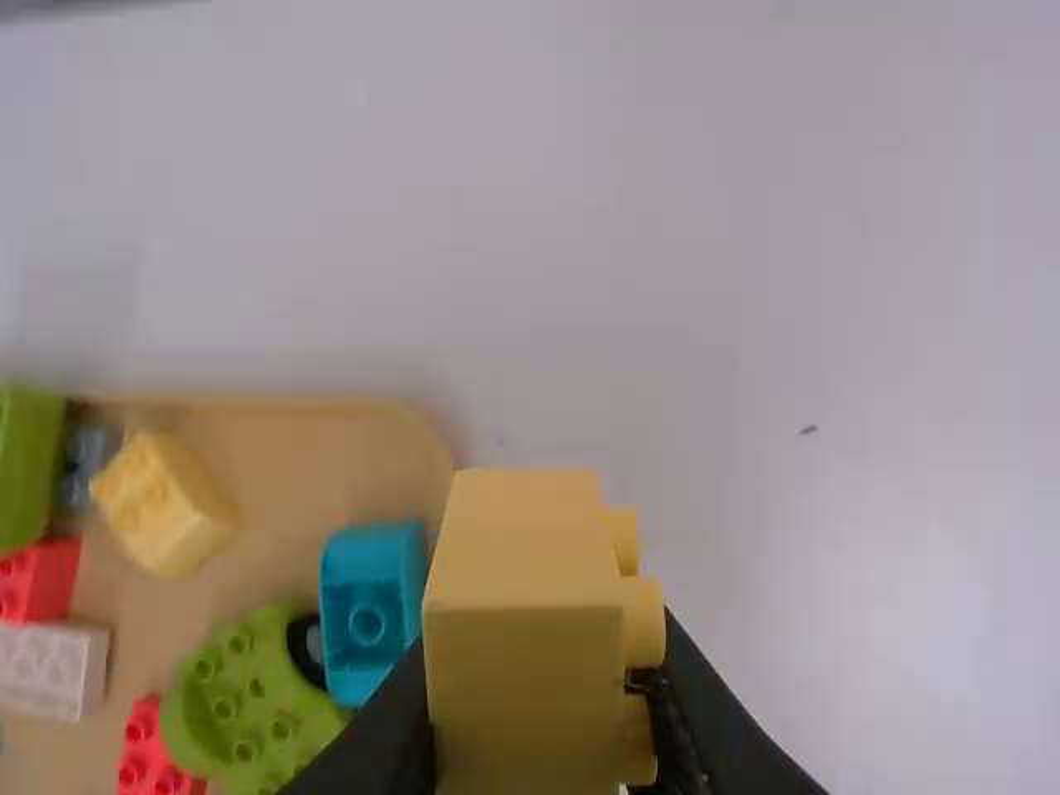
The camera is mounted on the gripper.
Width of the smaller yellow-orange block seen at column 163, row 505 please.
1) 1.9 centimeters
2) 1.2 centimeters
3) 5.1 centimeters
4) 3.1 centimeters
3
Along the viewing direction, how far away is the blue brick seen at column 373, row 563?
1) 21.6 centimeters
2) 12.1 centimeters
1
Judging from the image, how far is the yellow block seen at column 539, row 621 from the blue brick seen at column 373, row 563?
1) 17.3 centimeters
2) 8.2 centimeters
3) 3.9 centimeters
1
